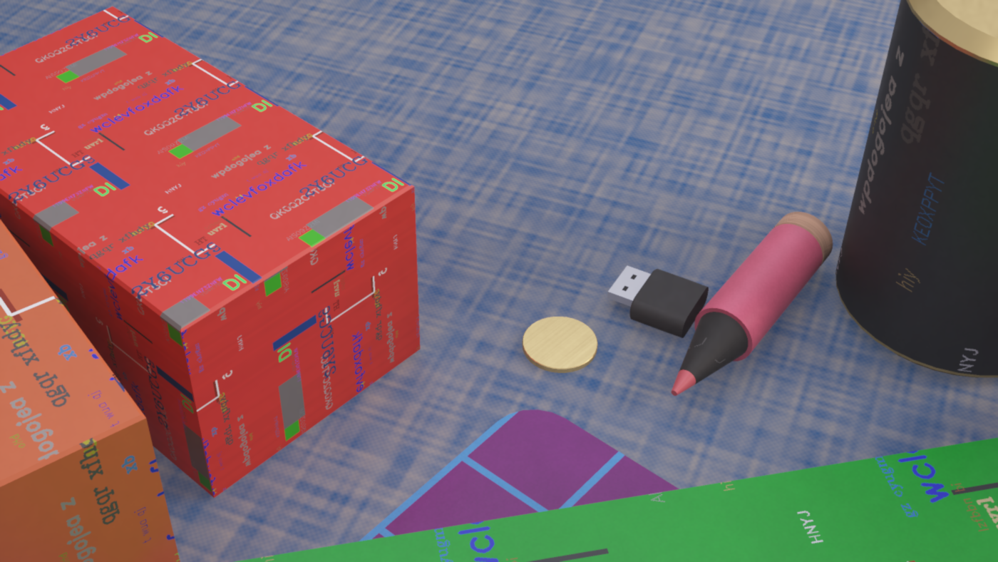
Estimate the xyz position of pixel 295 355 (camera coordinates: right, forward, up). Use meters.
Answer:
(-0.054, 0.354, -0.020)

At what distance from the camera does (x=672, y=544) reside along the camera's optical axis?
1.033 ft

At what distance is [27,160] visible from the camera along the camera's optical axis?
14.32 inches

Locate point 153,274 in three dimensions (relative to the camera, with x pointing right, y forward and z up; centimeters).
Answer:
(-8.5, 33.0, 0.1)

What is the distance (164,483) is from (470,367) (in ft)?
0.306

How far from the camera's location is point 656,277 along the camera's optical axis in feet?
1.358

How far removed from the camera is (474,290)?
42.1cm

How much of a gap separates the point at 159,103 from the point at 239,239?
6.8cm

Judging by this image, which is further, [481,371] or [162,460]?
[481,371]

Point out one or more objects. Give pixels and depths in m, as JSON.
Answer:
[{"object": "plug", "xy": [659, 299], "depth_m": 0.406}, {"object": "box", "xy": [204, 240], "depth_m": 0.340}]

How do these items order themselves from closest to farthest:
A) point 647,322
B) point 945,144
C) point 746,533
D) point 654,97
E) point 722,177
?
point 746,533 → point 945,144 → point 647,322 → point 722,177 → point 654,97

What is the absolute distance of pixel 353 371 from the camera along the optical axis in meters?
0.379

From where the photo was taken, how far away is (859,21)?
1.791 feet

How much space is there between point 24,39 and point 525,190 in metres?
0.217

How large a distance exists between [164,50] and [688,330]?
0.180 m

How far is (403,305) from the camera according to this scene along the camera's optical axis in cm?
38.2

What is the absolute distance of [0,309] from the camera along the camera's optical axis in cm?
30.5

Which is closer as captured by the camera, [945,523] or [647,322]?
[945,523]
